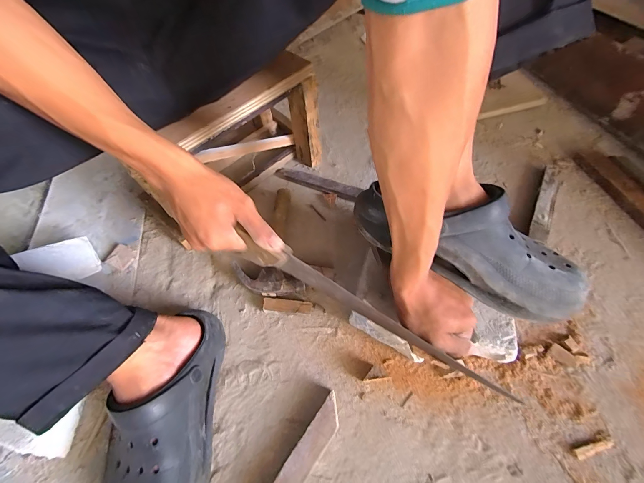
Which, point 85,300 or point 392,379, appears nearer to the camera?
point 85,300

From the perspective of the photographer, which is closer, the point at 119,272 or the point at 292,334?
the point at 292,334

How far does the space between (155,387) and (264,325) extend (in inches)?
6.78

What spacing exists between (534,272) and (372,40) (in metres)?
0.281

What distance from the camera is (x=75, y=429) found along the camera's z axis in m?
0.414

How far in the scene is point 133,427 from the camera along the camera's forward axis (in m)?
0.339

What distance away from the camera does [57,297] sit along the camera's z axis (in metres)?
0.319

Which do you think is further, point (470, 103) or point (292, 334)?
point (292, 334)

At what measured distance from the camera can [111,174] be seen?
696 mm

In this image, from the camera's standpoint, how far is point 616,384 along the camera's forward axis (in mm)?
408

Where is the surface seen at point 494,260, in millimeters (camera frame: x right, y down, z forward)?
(185, 21, 323)

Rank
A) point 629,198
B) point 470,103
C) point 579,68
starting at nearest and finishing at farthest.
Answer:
1. point 470,103
2. point 629,198
3. point 579,68

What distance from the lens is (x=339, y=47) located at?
90.5cm

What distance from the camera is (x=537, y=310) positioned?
325mm

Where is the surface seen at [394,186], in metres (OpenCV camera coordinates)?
(0.062, -0.047, 0.260)

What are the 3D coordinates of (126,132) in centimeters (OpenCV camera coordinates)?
(-18.0, -10.1, 27.7)

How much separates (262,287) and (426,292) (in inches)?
10.47

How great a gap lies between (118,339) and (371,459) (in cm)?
34.3

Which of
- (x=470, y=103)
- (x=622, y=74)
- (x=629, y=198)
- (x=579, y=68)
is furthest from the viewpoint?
(x=579, y=68)

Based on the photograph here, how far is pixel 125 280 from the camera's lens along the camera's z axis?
54.0 centimetres

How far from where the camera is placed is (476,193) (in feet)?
1.094

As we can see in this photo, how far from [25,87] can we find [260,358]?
15.75 inches

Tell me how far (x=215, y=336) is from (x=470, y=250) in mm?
358
